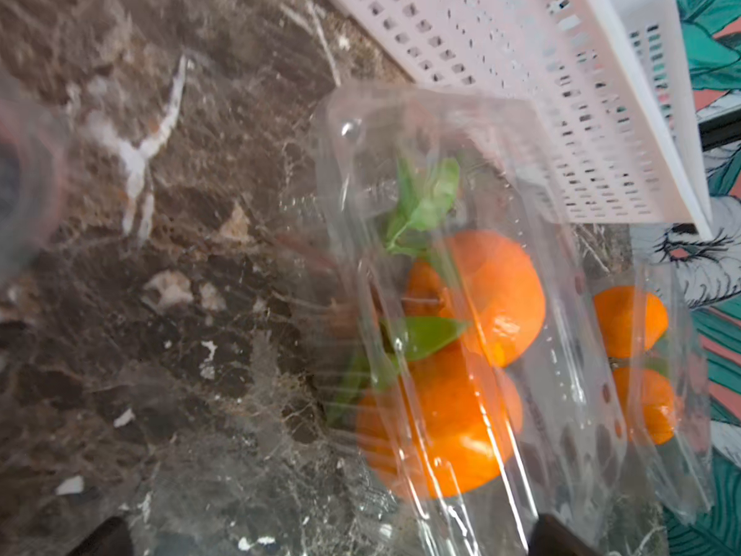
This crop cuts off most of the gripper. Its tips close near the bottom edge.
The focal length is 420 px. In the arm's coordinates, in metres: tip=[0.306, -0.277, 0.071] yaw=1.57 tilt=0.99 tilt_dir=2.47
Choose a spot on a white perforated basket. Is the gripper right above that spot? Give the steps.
White perforated basket: at (545, 21)
Where the gripper would land: (204, 499)
Offset right in the image ≈ 0.109 m
Offset up in the image ≈ 0.189 m
Image right, in the arm's axes = (cos(yaw), sin(yaw)) = (cos(1.57), sin(1.57)) = (0.001, 1.000)
Image up, in the arm's axes = (-sin(yaw), cos(yaw)) = (-1.000, 0.001)
Move = offset right × image right + offset up × image up = 0.109 × (0.001, 1.000) + 0.189 × (-1.000, 0.001) = (-0.189, 0.109) m
Target = tip + move = (0.306, -0.277) + (-0.189, 0.109) = (0.117, -0.168) m
Distance to move = √((-0.189)² + 0.109²) = 0.218 m
Lined up (within 0.02 m)? 0.218 ≥ 0.02, so no
